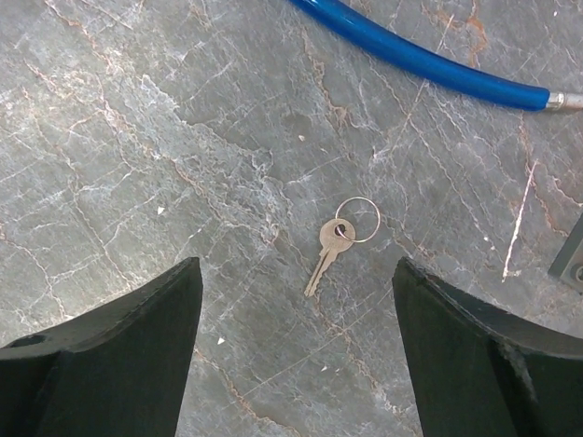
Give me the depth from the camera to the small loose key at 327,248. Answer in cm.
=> 20.3 centimetres
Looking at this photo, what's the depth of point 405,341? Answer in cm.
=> 13.2 centimetres
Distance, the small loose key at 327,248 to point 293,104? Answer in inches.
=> 2.8 inches
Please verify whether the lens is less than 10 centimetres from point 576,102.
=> nope
